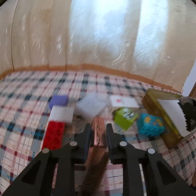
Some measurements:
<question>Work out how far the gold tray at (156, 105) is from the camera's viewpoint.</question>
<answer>Roughly 223 millimeters from the viewpoint.</answer>
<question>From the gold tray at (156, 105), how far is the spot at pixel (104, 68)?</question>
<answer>roughly 269 millimeters</answer>
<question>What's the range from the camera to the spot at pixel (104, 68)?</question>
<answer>The depth is 397 millimeters.</answer>
